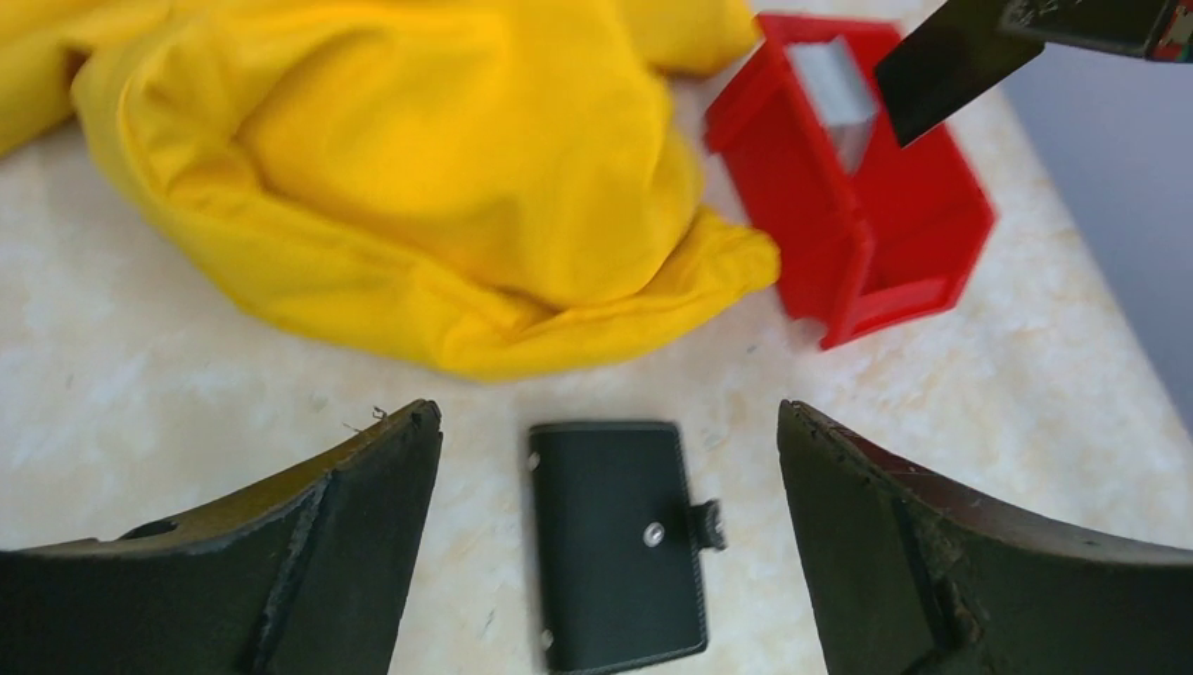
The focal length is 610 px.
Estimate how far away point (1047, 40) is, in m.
0.26
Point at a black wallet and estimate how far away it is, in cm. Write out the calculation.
Pixel: (628, 533)
Opposite edges: (539, 552), (723, 538)
Apparent size = sqrt((723 - 539)^2 + (552 - 538)^2) = 185 px
Actual size: about 8.4 cm
Depth = focal length * actual size / apparent size = 610 * 8.4 / 185 = 27.7 cm
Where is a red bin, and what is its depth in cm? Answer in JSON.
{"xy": [858, 253], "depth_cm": 30.0}
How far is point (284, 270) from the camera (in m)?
0.20
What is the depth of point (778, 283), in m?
0.36
